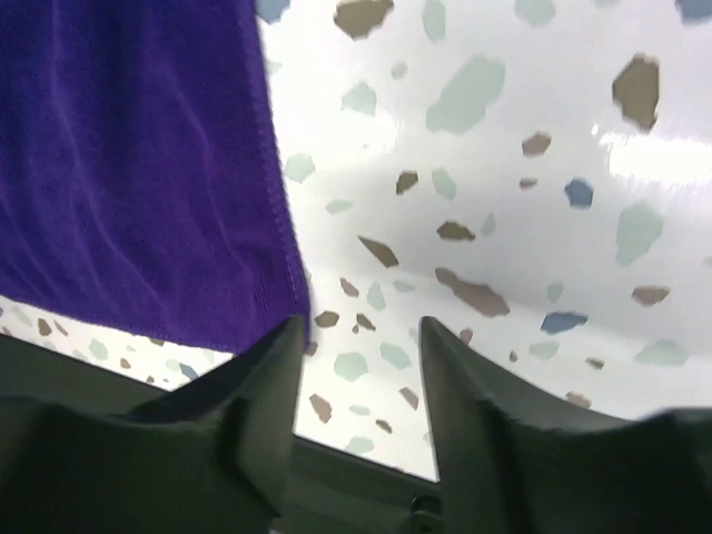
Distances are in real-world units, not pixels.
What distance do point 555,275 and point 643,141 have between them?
49mm

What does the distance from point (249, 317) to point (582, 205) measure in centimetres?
15.4

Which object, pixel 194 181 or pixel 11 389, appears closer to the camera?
pixel 194 181

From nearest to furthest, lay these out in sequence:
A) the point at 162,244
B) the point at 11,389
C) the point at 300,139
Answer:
1. the point at 300,139
2. the point at 162,244
3. the point at 11,389

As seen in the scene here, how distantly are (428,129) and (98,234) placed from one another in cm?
18.3

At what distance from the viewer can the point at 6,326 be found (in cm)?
32.6

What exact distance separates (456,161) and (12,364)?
1.292 feet

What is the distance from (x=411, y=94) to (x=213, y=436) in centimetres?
11.7

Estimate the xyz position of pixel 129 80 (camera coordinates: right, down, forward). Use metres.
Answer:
(-0.094, -0.077, 0.172)

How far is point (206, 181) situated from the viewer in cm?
18.4

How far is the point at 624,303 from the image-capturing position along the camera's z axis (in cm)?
14.8

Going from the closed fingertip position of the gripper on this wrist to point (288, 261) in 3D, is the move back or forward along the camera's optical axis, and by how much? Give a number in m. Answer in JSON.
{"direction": "forward", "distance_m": 0.040}

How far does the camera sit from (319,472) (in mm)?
266

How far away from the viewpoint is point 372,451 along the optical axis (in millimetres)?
239

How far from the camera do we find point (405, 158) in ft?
0.494

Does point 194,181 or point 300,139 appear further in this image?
point 194,181

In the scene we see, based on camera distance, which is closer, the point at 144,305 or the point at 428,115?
the point at 428,115

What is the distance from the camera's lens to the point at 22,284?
0.279 m

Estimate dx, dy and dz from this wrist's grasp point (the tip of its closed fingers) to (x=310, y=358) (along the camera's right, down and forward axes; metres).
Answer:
(-0.026, 0.025, 0.070)

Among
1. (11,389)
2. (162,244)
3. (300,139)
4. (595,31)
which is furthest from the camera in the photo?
(11,389)

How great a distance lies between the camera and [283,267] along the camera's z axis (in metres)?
0.192

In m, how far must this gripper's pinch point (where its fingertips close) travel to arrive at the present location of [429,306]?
0.040

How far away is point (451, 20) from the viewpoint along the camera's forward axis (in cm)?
12.5

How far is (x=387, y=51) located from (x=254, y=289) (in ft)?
0.390

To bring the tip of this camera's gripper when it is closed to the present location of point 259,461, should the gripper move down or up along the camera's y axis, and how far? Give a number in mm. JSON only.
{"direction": "down", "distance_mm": 20}

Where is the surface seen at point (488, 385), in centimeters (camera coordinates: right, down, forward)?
(2.4, 2.2, 8.6)

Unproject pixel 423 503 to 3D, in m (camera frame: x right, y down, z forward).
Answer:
(0.032, 0.127, 0.240)
